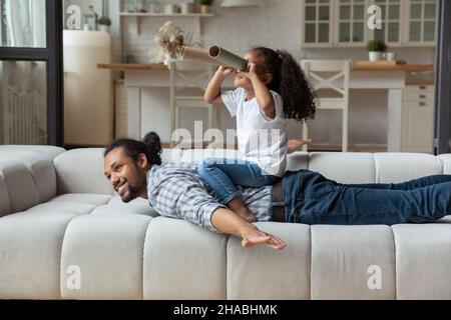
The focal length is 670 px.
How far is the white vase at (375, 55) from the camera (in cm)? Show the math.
Opposite edges: (368, 55), (383, 55)
Real size: about 14.1 cm
Apparent size = 383 - 368 = 15 px
Depth = focal length * real size / apparent size = 670 * 14.1 / 15 = 629.8 cm
